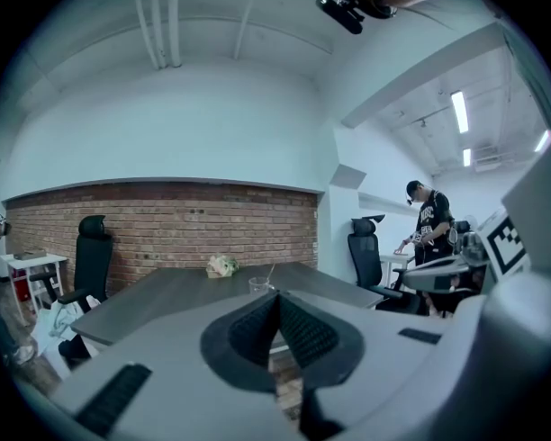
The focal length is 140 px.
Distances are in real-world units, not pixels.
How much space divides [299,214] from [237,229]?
582 millimetres

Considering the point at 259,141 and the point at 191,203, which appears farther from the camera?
the point at 259,141

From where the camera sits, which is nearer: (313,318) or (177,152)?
(313,318)

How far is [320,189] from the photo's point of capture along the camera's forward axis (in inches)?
47.74

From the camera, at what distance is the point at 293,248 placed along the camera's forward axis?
1.22 meters

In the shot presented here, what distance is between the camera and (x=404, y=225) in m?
2.08

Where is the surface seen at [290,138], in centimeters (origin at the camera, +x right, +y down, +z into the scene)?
(13.3, -76.4, 114.6)

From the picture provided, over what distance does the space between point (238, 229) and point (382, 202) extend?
208.3 centimetres

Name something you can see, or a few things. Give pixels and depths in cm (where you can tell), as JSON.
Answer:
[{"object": "thin spoon handle", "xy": [272, 269], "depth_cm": 97.3}, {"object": "cup", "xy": [259, 284], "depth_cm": 49.8}, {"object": "person", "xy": [430, 230]}]

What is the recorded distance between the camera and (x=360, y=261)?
101.5 cm

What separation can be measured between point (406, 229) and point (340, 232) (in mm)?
2273

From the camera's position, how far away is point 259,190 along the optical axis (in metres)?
1.15

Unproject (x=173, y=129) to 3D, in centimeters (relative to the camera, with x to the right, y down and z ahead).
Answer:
(-79.6, -71.4, 80.4)

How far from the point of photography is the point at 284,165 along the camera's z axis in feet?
3.62

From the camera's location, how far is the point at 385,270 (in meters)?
1.74

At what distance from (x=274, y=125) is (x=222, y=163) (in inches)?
23.72

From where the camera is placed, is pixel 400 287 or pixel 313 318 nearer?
pixel 313 318

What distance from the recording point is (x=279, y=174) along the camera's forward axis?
1.08m
